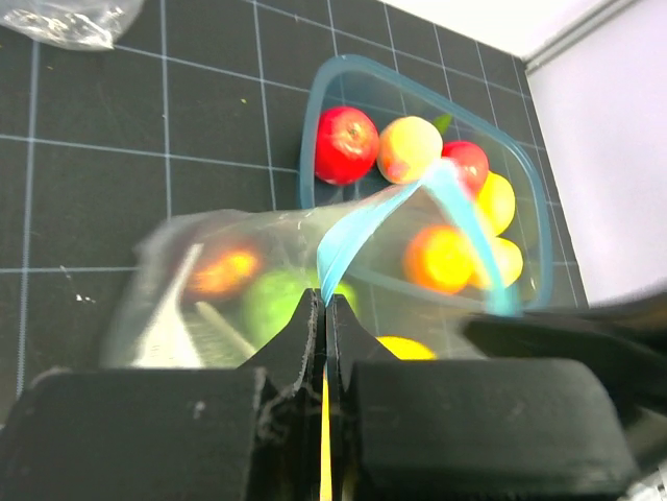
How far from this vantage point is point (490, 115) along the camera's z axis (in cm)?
68.6

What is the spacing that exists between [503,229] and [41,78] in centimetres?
53.2

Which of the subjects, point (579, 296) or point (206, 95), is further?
point (579, 296)

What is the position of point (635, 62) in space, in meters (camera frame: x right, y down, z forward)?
(0.506, -0.321, 0.681)

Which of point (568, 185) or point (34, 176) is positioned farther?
point (568, 185)

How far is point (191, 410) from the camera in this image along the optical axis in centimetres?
3.2

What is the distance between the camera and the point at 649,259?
655 millimetres

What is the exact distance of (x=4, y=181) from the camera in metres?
0.31

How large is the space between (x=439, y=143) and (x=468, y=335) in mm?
299

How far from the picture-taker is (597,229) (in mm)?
723

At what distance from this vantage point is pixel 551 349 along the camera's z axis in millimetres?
207

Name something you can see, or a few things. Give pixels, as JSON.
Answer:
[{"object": "zipper", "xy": [360, 223]}]

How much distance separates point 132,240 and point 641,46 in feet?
2.71

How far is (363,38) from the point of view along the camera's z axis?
1.868 ft

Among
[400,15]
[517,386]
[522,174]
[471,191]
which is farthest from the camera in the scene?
[400,15]

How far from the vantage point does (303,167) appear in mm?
357

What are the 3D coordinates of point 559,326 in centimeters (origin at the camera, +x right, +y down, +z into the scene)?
(11.2, 3.7, 20.3)

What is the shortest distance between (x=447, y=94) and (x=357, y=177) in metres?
0.30
